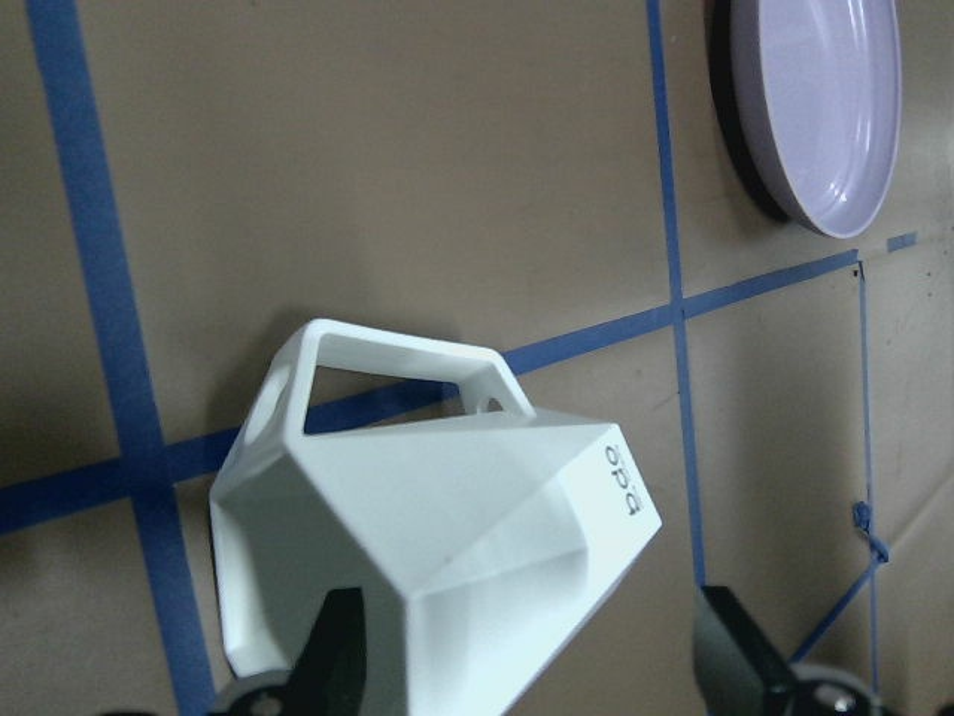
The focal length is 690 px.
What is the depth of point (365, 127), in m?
0.20
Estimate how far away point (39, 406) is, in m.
0.15
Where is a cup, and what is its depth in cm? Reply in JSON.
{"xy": [433, 537], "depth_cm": 13.9}
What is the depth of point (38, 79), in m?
0.15
